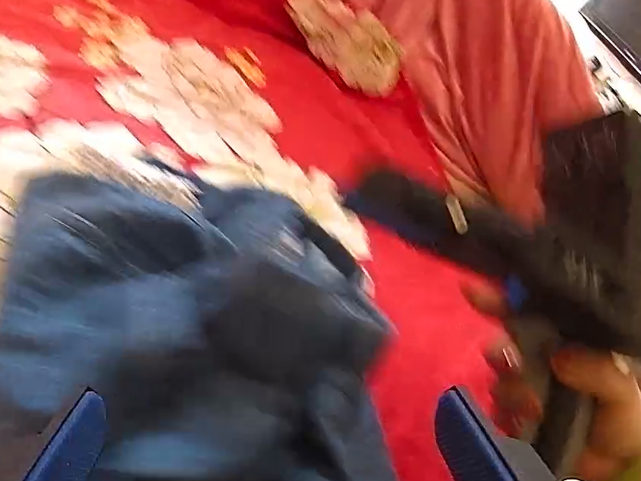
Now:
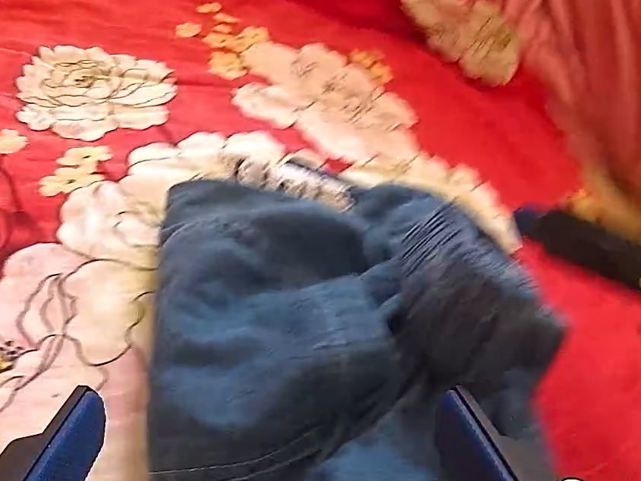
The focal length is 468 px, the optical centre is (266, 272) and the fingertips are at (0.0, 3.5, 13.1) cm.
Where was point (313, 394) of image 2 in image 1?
[131, 386]
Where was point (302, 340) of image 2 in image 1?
[125, 334]
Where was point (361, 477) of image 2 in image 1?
[176, 465]
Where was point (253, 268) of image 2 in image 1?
[90, 262]
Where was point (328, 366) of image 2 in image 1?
[146, 359]
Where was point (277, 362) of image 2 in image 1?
[100, 354]
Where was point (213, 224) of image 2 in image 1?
[57, 217]
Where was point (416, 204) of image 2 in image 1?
[263, 207]
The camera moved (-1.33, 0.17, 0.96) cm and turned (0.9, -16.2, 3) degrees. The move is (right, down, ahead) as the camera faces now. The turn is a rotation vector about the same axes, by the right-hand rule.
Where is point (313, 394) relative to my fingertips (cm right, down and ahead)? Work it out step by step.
Match in image 1: (131, 386)
Lens distortion: too large to triangulate
Estimated depth ≈ 14.5 cm
Right of the camera = (x - centre x) * depth / focal length = (313 - 266) * 14.5 / 468 = 1.5 cm
Down from the camera = (y - centre y) * depth / focal length = (394 - 272) * 14.5 / 468 = 3.8 cm
Offset = (right, down, depth) - fingertips = (1.5, 3.8, 14.5) - (0.0, 3.5, 13.1) = (1.5, 0.3, 1.4) cm
Between the fingers? maybe
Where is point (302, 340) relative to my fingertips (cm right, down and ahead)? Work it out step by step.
Match in image 1: (125, 334)
Lens distortion: too large to triangulate
Estimated depth ≈ 15.5 cm
Right of the camera = (x - centre x) * depth / focal length = (302 - 266) * 15.5 / 468 = 1.2 cm
Down from the camera = (y - centre y) * depth / focal length = (340 - 272) * 15.5 / 468 = 2.3 cm
Offset = (right, down, depth) - fingertips = (1.2, 2.3, 15.5) - (0.0, 3.5, 13.1) = (1.2, -1.2, 2.4) cm
Between the fingers? no
